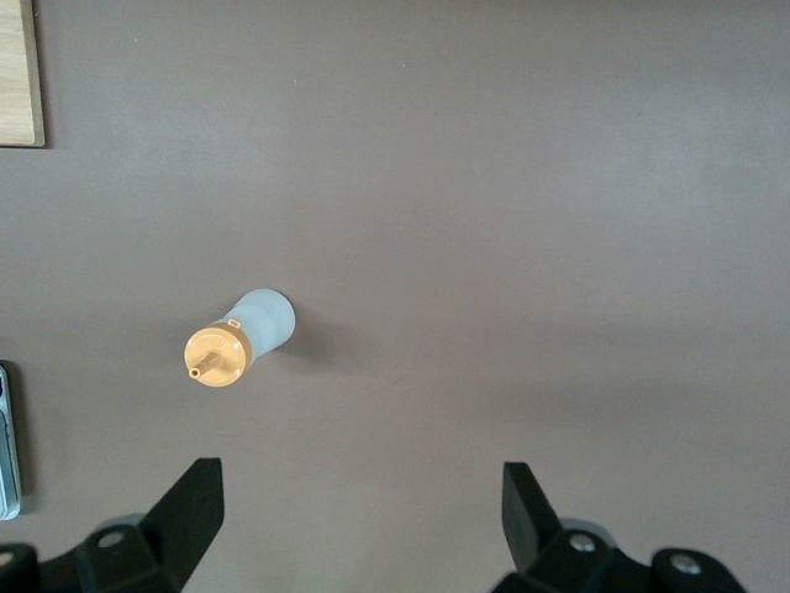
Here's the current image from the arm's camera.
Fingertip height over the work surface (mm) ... 397
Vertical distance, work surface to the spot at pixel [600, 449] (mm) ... 0
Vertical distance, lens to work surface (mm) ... 548
